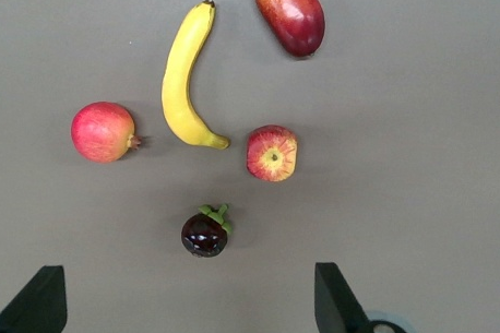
Operator: Suppose the curved yellow banana was accidentally set down in the apple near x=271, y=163's spot. To return it, should it go right or left in this view?
1) right
2) left
Robot: 2) left
Operator: If the apple tows the curved yellow banana behind it, which way is the pair heading in the image, right or left?
1) left
2) right
Robot: 2) right
